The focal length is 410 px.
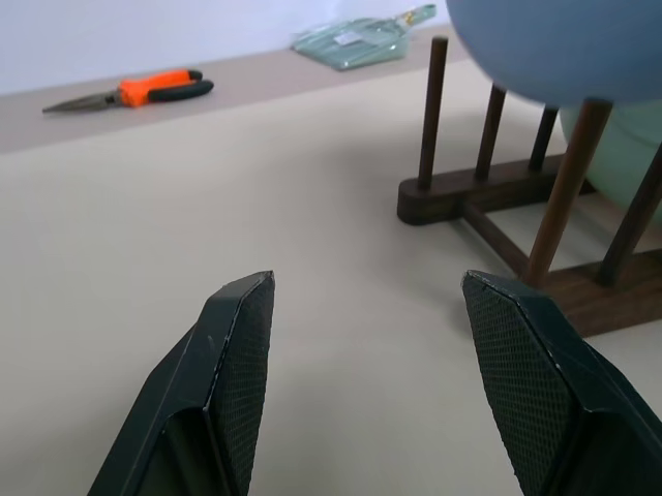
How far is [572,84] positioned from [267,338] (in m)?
0.123

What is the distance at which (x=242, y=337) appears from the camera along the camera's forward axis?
0.074 meters

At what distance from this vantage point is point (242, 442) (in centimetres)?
7.0

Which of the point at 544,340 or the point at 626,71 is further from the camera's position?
the point at 626,71

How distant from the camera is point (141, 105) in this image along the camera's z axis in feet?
1.434

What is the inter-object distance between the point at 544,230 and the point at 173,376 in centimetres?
13.5

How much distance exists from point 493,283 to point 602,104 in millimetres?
75

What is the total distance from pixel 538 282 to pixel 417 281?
55 millimetres

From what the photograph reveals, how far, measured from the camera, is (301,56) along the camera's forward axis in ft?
1.907

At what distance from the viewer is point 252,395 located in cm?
7.7

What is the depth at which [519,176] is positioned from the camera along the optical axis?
0.808ft

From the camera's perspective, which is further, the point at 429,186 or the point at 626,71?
the point at 429,186

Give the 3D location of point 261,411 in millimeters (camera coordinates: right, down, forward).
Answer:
(-14, 33, 83)

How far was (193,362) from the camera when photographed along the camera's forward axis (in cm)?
6.5

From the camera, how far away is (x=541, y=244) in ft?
0.495

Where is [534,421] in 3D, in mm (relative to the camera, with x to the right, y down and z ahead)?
(35, 29, 69)

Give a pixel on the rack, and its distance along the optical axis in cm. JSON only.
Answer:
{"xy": [486, 196], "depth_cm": 24.3}

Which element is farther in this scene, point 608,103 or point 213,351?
point 608,103
